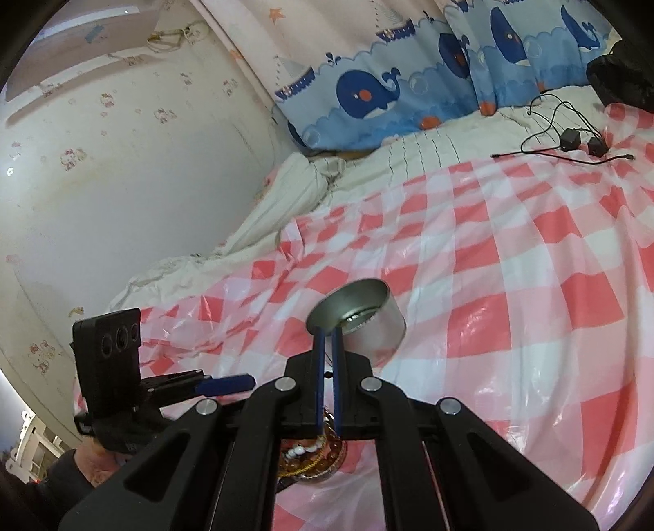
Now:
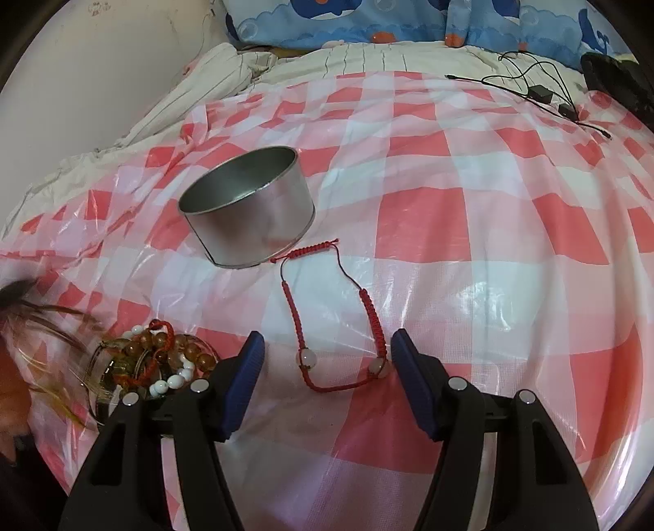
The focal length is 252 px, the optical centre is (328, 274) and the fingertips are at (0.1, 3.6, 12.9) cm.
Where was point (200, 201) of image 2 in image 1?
[320, 321]
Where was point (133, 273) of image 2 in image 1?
[265, 373]
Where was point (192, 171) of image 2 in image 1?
[305, 293]
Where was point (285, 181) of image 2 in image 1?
[384, 312]
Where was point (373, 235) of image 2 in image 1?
[445, 342]
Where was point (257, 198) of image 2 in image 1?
[367, 326]
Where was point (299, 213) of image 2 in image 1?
[395, 330]
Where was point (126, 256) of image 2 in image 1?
[255, 359]
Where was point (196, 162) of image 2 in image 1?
[306, 284]
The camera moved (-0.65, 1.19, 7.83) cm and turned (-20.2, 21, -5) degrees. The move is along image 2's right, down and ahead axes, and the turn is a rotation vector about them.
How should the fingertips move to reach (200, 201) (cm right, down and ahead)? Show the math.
Same point in image 1: (320, 321)
Lens distortion: too large to triangulate
Depth ≈ 18.9 cm
Right of the camera ≈ -10.9 cm
Down from the camera ≈ -6.2 cm
Offset = (right, down, depth) − fingertips = (-10.9, -6.2, 18.9) − (0.1, 3.6, 12.9) = (-11.0, -9.8, 6.0) cm
Between the fingers? no
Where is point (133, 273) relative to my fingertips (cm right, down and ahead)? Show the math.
Same point in image 1: (265, 373)
Lens distortion: too large to triangulate
Depth ≈ 18.3 cm
Right of the camera ≈ -18.2 cm
Down from the camera ≈ -0.1 cm
Offset = (right, down, depth) − fingertips = (-18.2, -0.1, 18.3) − (0.1, 3.6, 12.9) = (-18.3, -3.7, 5.4) cm
Between the fingers? no
